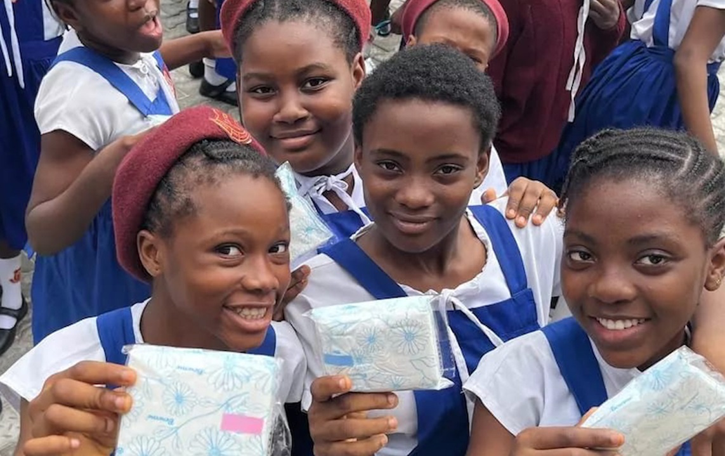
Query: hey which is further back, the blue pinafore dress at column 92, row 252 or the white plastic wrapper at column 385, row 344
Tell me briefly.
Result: The blue pinafore dress, I'd say.
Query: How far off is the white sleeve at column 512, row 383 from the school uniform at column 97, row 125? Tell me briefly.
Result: 0.80 metres or so.
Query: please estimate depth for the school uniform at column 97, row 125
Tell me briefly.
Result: 1.93 metres from the camera.
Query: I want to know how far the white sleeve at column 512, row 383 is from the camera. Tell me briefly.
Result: It's about 1.57 metres away.
